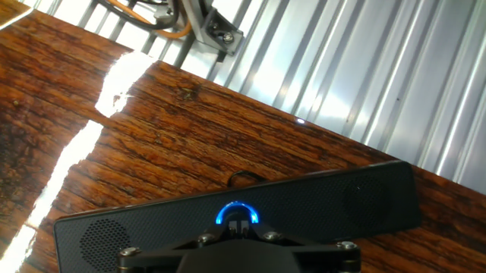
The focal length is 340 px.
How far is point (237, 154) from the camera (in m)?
0.365
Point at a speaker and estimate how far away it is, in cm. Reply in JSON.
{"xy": [326, 207], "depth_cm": 29.6}
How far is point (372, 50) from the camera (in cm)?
38.4
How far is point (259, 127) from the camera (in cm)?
36.9
